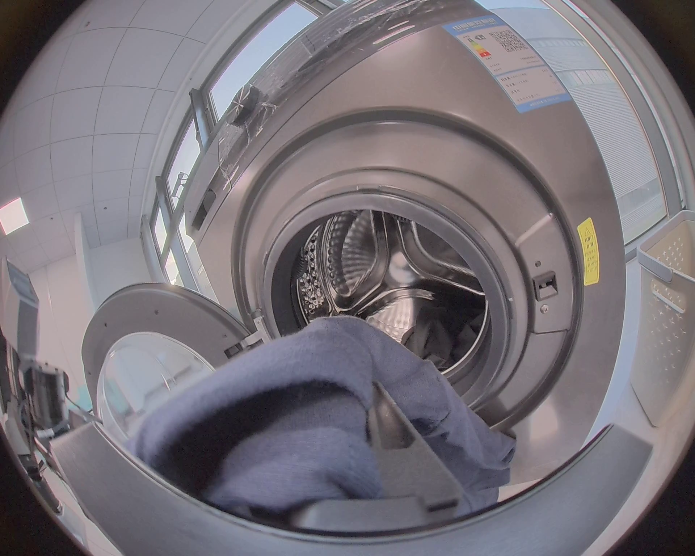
In this image, the depth of the spot at (508, 214) is roughly 0.12 m.
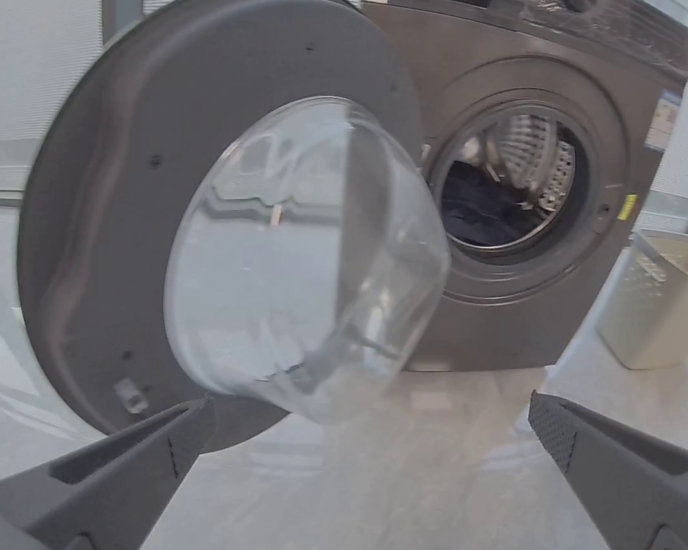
In this image, the depth of the spot at (448, 505) is roughly 0.53 m.
